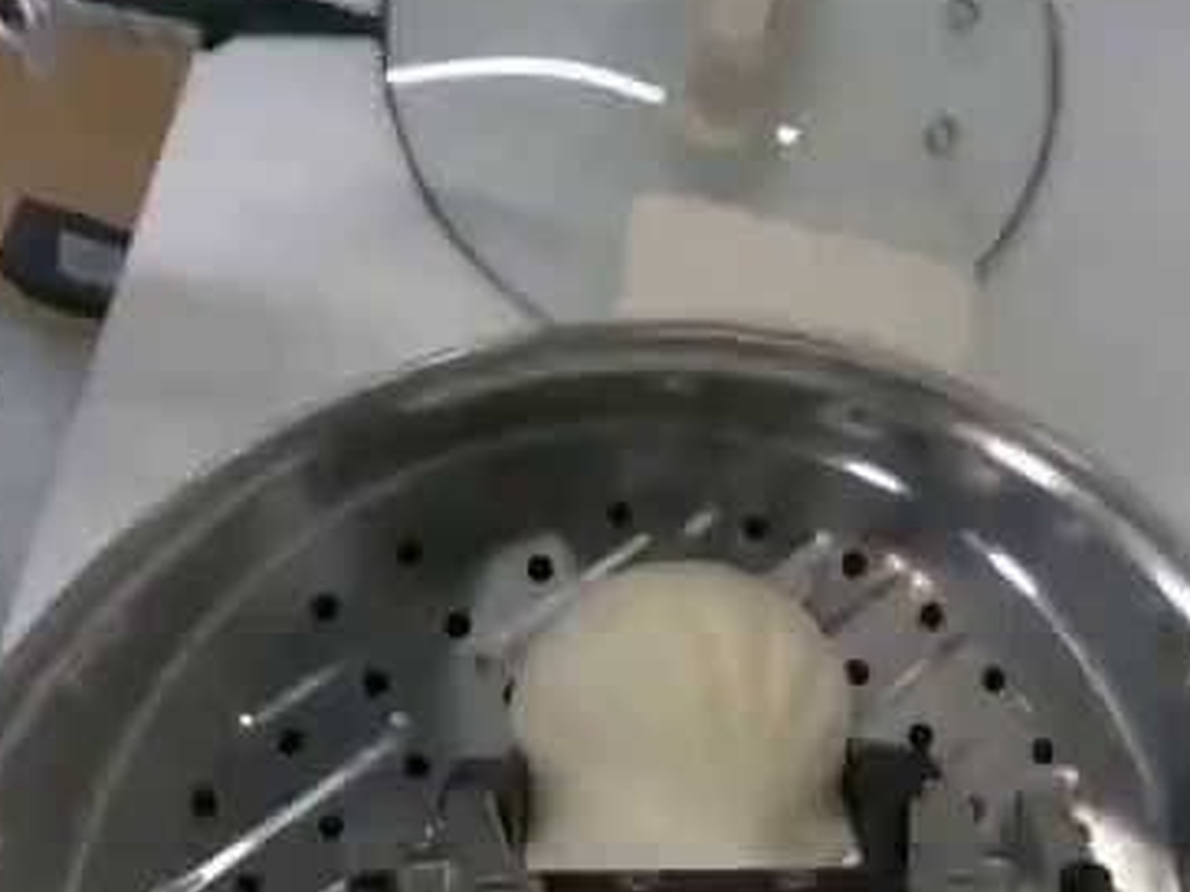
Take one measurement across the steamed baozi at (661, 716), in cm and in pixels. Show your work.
Real size ≈ 6.2 cm
Edges: (513, 720), (850, 712)
Size in pixels = √((850 − 513)² + (720 − 712)²) = 337 px
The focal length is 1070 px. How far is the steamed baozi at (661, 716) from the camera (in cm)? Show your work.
Depth = focal length × real size / size in pixels = 1070 × 6.2 / 337 = 19.7 cm
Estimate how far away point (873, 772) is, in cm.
17.8
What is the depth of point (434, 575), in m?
0.27
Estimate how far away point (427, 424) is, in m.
0.22
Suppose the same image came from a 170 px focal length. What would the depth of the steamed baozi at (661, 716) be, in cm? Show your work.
Depth = focal length × real size / size in pixels = 170 × 6.2 / 337 = 3.1 cm
